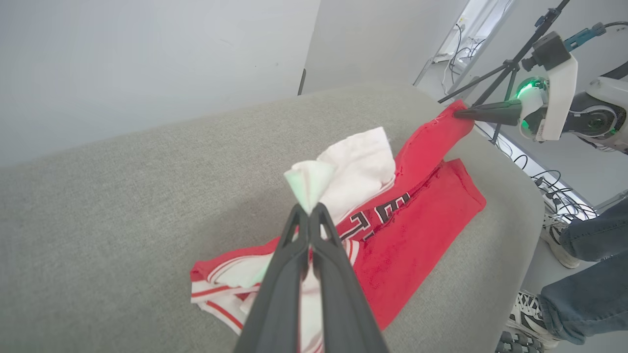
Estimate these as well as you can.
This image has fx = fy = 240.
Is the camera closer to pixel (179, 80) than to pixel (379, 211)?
nope
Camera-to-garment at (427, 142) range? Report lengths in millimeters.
~345 millimeters
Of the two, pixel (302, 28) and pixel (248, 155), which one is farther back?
pixel (302, 28)
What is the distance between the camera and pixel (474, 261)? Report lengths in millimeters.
~342 millimeters
